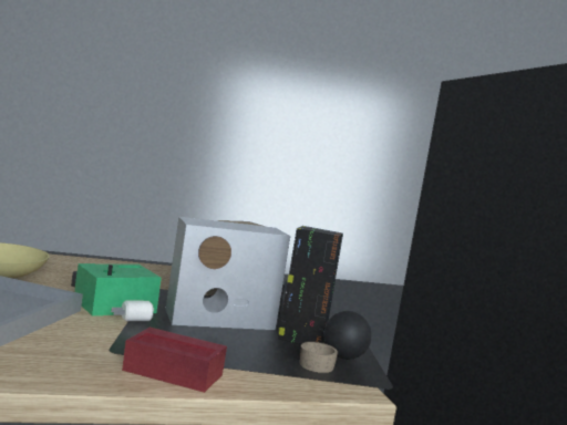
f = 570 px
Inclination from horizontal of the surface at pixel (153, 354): 90°
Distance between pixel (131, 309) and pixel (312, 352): 0.26 m
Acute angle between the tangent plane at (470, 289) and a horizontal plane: 90°
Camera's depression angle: 6°
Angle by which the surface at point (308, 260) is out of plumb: 0°
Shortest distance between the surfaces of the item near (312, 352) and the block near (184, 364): 0.12 m
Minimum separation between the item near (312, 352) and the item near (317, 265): 0.05 m
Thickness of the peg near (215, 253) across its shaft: 0.05 m
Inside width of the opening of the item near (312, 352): 0.04 m
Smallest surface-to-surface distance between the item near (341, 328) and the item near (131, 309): 0.25 m
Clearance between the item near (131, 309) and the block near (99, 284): 0.01 m
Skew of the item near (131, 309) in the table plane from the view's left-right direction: 31°
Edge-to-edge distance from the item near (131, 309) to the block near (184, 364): 0.12 m
